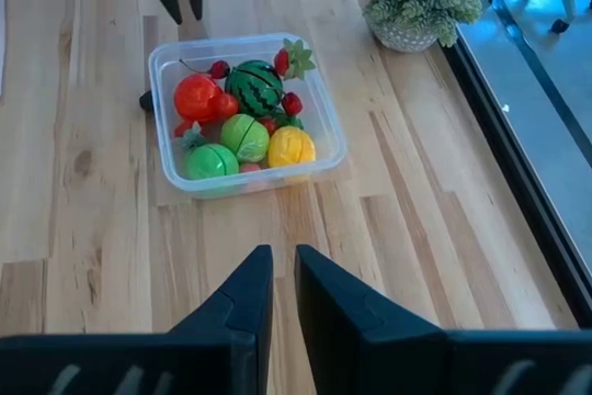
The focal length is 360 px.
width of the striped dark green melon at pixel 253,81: 2.1 in
